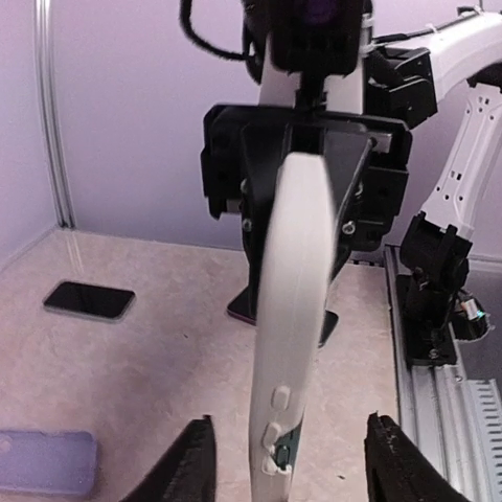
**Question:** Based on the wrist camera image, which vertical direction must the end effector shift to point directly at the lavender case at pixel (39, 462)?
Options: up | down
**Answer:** down

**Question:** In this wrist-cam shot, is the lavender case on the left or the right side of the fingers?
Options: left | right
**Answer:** left

